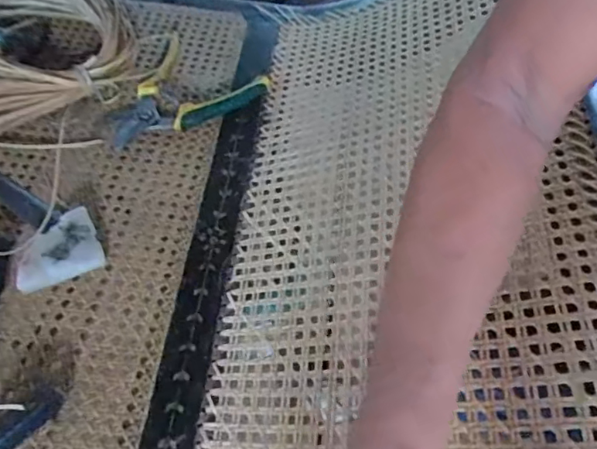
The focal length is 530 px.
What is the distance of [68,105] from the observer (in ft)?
1.867

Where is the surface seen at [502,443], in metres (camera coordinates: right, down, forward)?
(0.120, 0.129, 0.315)

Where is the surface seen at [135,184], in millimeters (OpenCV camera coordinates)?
(-161, -39, 528)

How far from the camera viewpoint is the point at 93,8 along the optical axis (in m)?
0.631

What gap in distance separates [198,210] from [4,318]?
187mm

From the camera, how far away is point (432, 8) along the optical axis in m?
0.574

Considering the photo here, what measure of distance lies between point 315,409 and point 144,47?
46.9 centimetres

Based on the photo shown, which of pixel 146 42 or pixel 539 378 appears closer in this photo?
pixel 539 378

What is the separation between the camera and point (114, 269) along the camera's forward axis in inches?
18.53

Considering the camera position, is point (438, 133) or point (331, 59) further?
point (331, 59)

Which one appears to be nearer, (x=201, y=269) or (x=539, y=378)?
(x=539, y=378)

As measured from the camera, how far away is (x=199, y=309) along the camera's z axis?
45.9cm

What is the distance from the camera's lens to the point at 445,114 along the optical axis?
0.332 metres

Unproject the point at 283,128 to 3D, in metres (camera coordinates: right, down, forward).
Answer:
(-0.016, -0.100, 0.561)

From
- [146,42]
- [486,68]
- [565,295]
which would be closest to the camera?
[486,68]

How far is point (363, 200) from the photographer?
1.518ft

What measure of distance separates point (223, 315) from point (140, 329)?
0.069 m

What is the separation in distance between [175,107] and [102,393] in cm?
30.4

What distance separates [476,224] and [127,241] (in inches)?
12.57

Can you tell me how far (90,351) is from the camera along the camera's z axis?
1.414 ft

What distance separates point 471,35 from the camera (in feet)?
1.714

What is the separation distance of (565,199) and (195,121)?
362 mm

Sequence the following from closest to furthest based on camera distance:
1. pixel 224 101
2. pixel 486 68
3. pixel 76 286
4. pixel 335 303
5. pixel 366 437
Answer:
pixel 366 437, pixel 486 68, pixel 335 303, pixel 76 286, pixel 224 101
